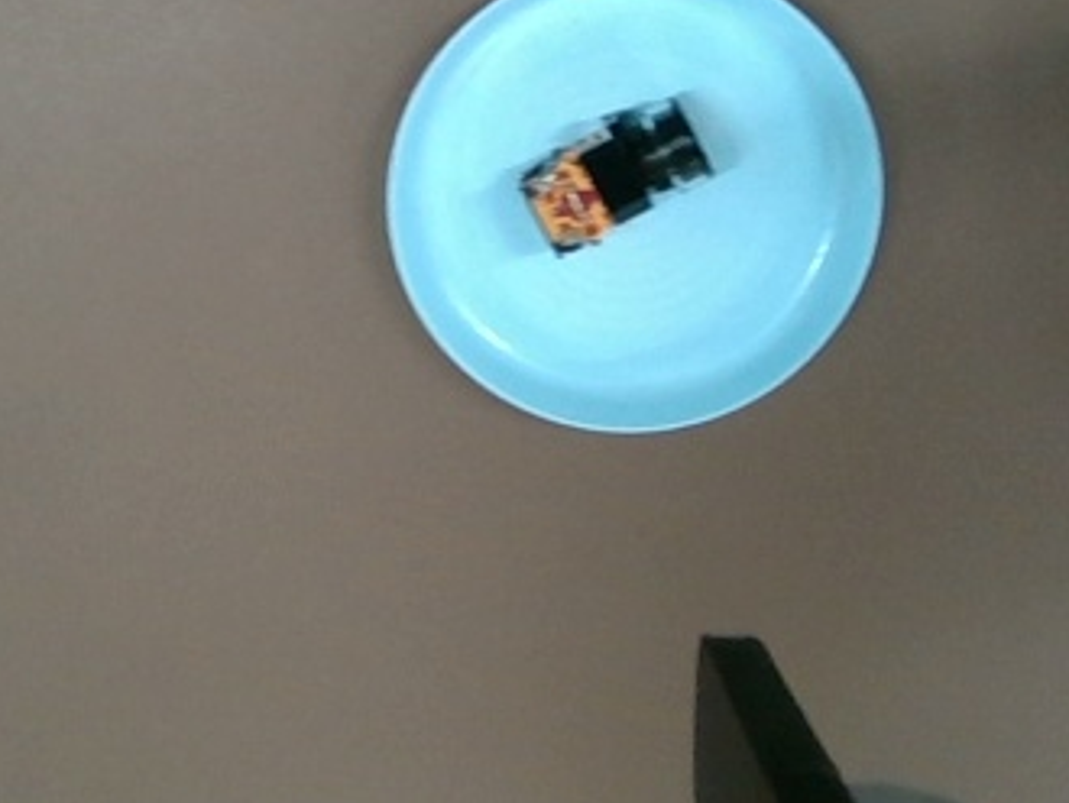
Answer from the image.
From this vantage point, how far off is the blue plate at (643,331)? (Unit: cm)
50.1 cm.
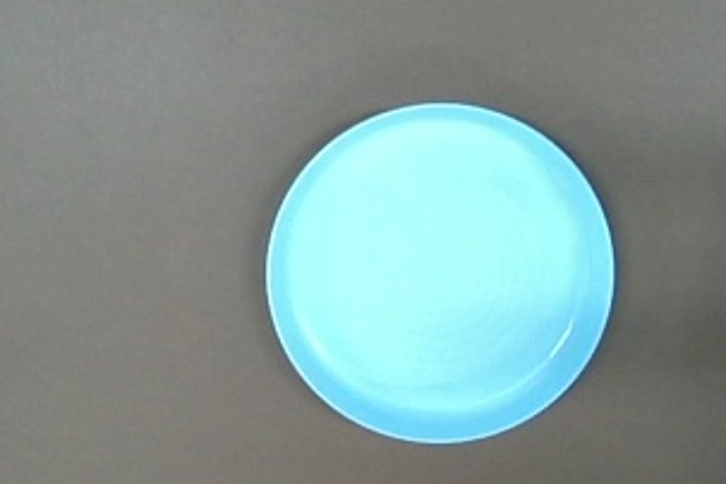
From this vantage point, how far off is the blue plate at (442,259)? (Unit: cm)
50.7 cm.
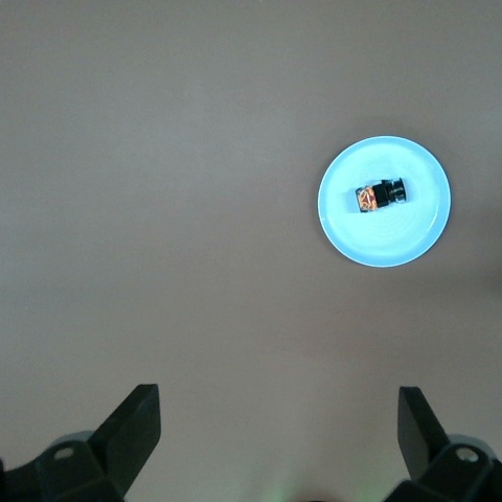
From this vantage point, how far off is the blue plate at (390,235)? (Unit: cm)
59.4 cm.
